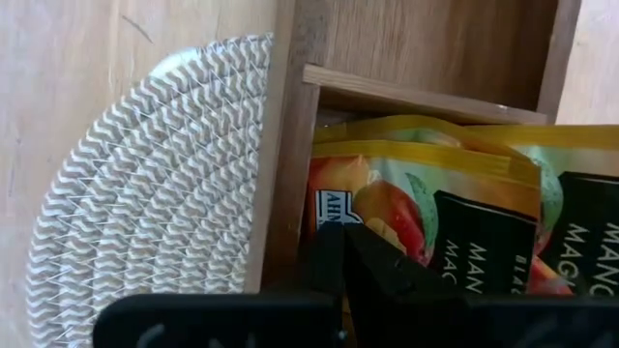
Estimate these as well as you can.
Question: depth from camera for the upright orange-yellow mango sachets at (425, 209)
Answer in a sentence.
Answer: The depth is 3.9 in.

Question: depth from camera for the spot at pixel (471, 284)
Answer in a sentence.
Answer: The depth is 3.7 in.

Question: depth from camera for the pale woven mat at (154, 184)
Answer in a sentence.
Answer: The depth is 4.4 in.

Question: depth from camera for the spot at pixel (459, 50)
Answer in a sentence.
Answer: The depth is 5.0 in.

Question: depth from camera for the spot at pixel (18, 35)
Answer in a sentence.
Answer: The depth is 3.9 in.

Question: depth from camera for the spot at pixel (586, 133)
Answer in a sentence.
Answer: The depth is 3.3 in.

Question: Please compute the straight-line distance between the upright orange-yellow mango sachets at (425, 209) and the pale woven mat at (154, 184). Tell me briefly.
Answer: Straight line: 3.7 in.

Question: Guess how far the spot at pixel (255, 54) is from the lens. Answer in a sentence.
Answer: Its depth is about 4.5 in.

